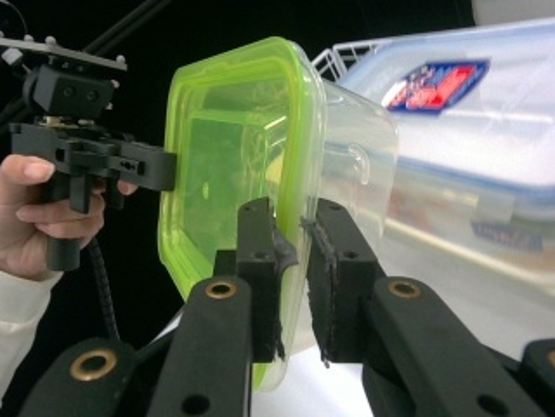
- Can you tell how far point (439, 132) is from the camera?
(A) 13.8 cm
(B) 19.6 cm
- (B)
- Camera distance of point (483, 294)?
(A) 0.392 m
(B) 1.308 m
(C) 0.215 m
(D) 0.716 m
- (A)
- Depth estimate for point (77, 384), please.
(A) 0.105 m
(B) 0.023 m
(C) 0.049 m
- (C)
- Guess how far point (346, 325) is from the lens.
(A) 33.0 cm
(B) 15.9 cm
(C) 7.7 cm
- (C)
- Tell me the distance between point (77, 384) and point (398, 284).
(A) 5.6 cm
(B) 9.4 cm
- (A)
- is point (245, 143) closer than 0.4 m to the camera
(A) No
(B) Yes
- (B)
